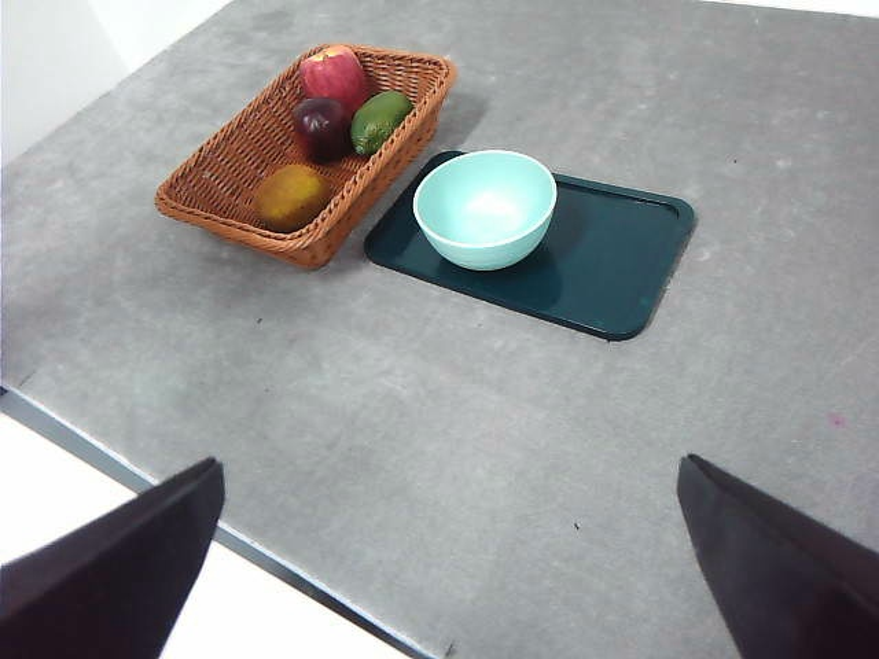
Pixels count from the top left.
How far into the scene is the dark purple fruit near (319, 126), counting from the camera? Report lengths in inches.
24.4 inches
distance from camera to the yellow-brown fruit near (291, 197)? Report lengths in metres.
0.569 metres
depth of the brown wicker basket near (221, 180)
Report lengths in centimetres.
63.2 centimetres
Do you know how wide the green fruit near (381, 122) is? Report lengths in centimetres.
4.2 centimetres
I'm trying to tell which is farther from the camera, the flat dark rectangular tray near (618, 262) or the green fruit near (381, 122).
The green fruit
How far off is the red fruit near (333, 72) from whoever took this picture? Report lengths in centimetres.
64.8 centimetres
